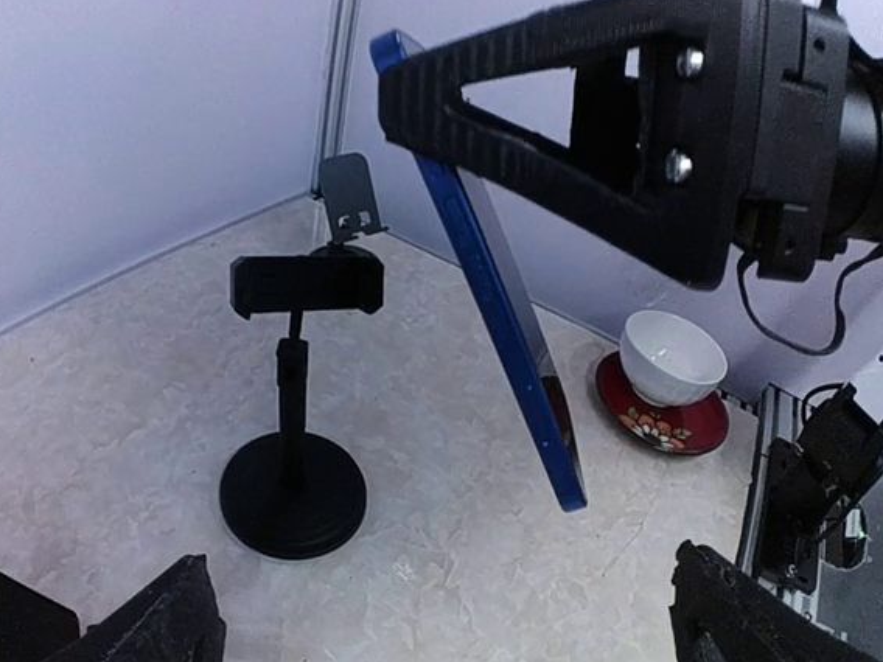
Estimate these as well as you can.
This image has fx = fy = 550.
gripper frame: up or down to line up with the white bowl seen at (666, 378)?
Down.
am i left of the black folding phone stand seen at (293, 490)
No
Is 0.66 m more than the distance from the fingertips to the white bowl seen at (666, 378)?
Yes
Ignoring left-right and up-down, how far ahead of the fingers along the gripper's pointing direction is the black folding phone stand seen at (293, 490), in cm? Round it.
22 cm forward.
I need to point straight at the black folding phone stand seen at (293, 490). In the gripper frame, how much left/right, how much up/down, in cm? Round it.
11 cm left, 19 cm down.
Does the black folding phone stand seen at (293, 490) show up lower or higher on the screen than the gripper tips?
Higher.
